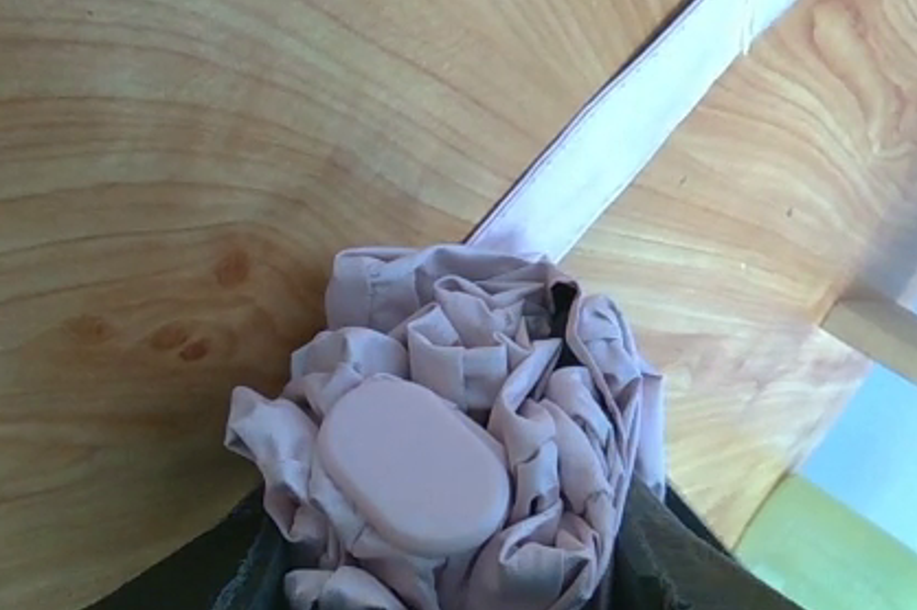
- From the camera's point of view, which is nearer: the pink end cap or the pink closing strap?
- the pink end cap
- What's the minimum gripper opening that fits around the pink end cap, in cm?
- 1.6 centimetres
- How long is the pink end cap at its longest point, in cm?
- 2.3 centimetres
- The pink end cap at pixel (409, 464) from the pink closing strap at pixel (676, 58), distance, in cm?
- 10.1 centimetres
